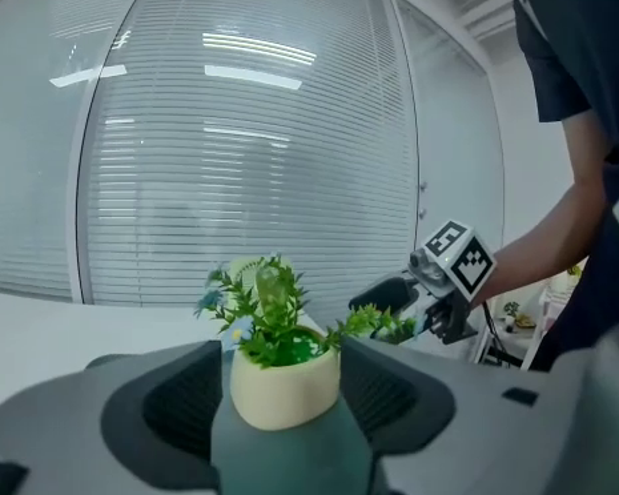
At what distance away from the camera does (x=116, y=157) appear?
0.302 metres

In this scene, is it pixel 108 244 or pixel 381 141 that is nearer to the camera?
pixel 108 244

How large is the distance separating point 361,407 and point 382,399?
0.018 m

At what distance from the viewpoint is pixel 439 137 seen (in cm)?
62.2

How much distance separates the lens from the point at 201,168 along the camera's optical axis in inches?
15.03

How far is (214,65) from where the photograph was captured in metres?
0.349

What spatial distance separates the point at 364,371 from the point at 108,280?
1.848 feet

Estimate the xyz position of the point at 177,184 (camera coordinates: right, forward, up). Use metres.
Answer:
(-0.286, 0.369, 0.141)

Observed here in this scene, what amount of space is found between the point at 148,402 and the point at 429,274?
292 millimetres

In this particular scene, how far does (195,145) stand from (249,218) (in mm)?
210

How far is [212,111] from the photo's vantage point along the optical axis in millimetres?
369

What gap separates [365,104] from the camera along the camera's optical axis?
0.507 meters

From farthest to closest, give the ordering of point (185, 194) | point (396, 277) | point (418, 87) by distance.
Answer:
point (418, 87), point (185, 194), point (396, 277)

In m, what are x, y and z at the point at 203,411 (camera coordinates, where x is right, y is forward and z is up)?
(-0.043, 0.063, -0.071)

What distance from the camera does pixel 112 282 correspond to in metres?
0.341

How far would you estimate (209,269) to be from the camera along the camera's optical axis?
42.0 centimetres

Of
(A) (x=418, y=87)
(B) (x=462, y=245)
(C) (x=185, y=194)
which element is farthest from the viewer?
(A) (x=418, y=87)

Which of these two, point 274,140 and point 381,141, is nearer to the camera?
point 274,140

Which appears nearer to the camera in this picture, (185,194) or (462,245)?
(462,245)

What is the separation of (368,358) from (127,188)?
0.527 metres

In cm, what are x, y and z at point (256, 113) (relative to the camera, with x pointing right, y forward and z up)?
(-11.8, 40.6, 31.8)

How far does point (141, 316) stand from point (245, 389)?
1.171 feet

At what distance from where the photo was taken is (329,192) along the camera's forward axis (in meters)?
0.495
